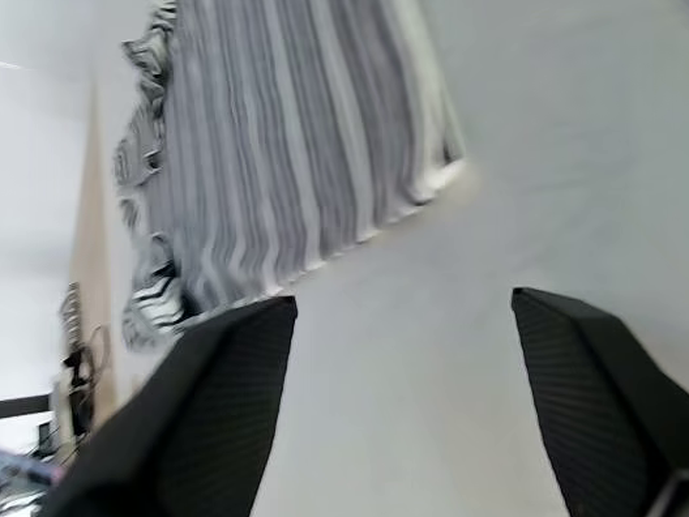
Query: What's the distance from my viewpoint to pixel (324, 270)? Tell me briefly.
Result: It's 0.204 m away.
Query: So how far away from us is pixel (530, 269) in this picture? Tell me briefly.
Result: Pixel (530, 269) sits about 0.119 m away.
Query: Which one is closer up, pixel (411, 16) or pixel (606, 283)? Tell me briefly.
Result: The nearer one is pixel (606, 283).
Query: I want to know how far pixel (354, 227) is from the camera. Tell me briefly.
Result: 0.184 m from the camera.
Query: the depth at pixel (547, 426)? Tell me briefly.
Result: It's about 0.080 m away.
